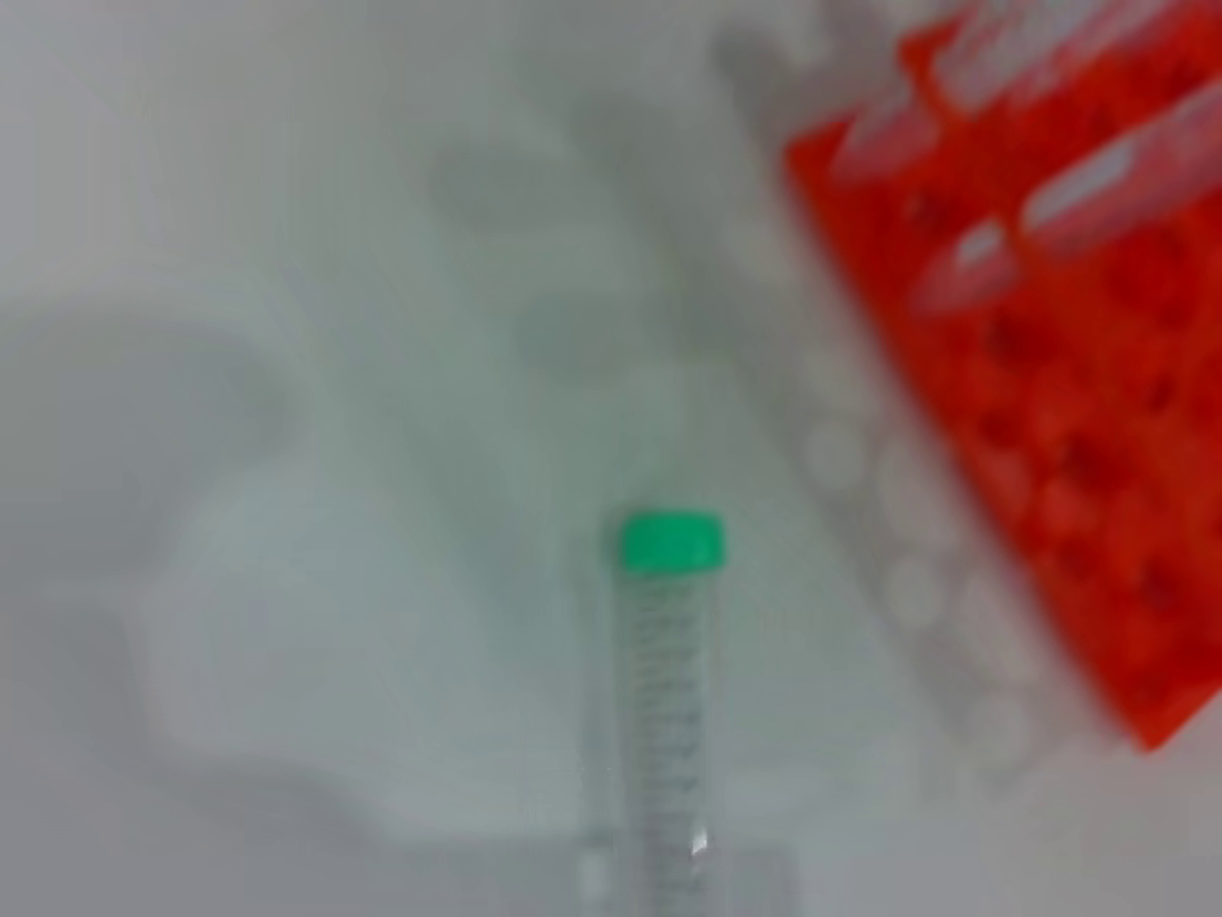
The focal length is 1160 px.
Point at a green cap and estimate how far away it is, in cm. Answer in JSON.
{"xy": [663, 543], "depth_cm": 24.6}
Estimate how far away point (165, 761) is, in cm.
21.0
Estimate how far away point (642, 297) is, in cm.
26.4
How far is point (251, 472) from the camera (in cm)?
22.3
